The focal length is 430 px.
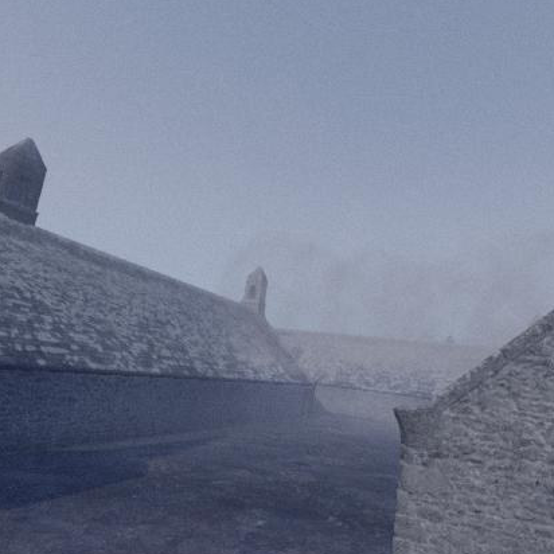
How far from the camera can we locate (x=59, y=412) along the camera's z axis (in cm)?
1624

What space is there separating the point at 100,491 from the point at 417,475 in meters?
8.59

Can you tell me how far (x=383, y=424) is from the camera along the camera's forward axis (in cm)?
3873

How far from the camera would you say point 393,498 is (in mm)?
13903

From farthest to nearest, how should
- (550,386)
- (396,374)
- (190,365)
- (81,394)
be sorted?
1. (396,374)
2. (190,365)
3. (81,394)
4. (550,386)

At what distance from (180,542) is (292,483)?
6315 millimetres

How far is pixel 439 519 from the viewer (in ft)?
24.9

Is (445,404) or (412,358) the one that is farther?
(412,358)

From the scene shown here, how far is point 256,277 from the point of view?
136ft

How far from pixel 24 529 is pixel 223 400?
16825 mm

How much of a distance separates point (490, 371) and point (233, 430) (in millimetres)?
19503

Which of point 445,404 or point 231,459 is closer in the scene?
point 445,404

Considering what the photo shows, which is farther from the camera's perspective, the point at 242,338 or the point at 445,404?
the point at 242,338

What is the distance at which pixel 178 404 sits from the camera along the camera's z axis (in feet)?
72.1

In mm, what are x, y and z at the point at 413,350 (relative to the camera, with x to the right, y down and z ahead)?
(15894, 8607, 48084)

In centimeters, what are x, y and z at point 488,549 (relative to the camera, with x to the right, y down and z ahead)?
(380, 489, 716)

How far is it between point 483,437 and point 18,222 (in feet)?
71.6

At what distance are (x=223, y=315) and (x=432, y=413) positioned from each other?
26416 mm

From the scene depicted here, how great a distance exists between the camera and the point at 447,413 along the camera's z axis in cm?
797

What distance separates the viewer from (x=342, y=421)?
3686cm

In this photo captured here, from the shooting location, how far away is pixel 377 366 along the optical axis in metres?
46.8

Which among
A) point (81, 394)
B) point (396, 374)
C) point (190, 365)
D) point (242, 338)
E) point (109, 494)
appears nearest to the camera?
point (109, 494)

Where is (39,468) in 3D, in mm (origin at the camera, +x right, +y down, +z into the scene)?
(-7018, 5784, 13442)
